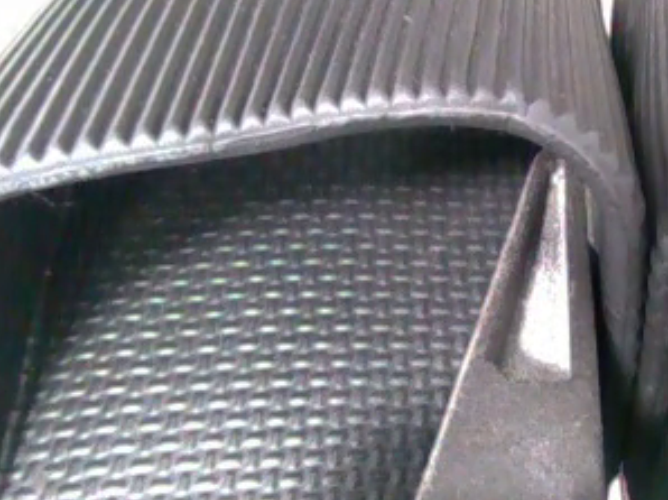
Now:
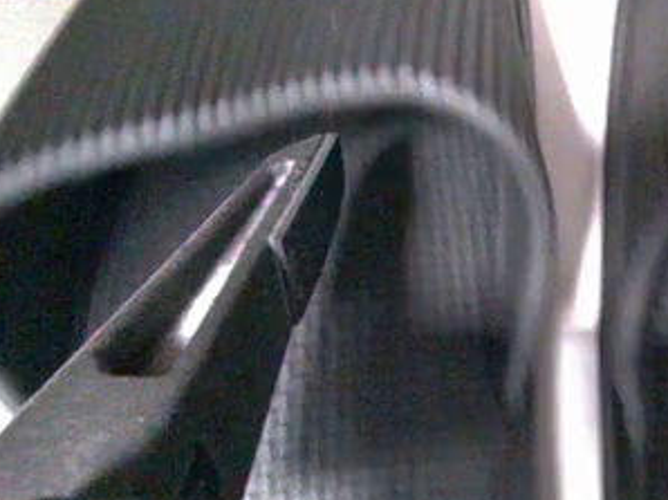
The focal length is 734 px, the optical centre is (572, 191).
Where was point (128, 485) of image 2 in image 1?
on the gripper
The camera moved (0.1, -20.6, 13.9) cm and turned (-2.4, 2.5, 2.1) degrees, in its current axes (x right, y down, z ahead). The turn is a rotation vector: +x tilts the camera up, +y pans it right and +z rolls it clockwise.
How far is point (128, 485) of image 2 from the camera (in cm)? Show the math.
Match in image 1: it moves with the camera, so can't triangulate
Depth by eye ≈ 6.7 cm
